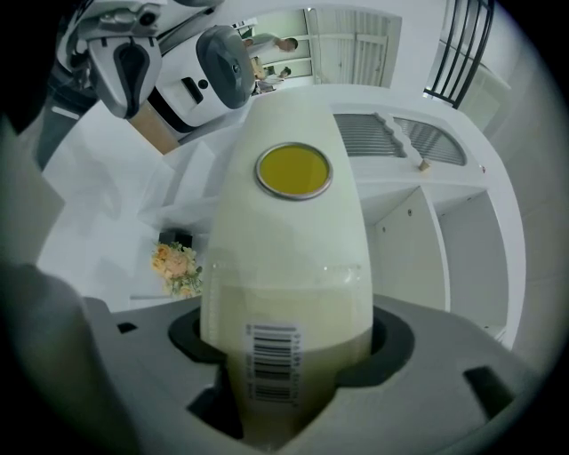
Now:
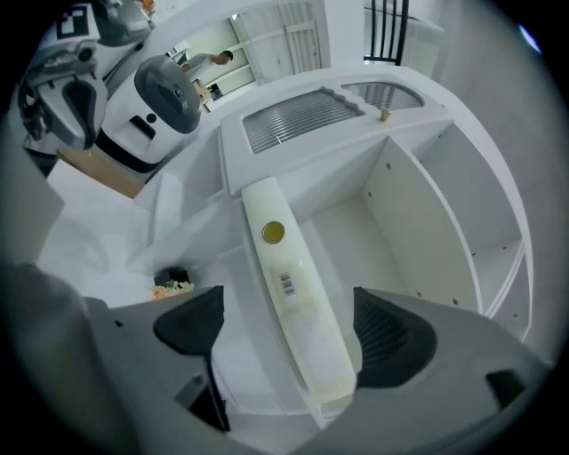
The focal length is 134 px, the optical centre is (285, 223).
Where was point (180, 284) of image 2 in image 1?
[183, 248]
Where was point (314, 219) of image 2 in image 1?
hidden
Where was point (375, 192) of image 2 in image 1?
[389, 229]
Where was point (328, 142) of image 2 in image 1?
[362, 174]
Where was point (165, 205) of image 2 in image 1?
[193, 173]
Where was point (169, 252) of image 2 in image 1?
[183, 217]
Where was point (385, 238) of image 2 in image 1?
[381, 274]
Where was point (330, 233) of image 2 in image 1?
hidden
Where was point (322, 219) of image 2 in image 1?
hidden
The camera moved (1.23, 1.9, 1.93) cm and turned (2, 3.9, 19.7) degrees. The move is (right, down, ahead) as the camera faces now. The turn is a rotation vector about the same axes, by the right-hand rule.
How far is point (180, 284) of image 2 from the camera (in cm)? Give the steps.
In image 1: (183, 248)
Lens distortion: too large to triangulate
Depth by eye ≈ 31.6 cm
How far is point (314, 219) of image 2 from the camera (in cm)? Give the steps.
In image 1: hidden, so can't triangulate
Depth by eye ≈ 42.4 cm
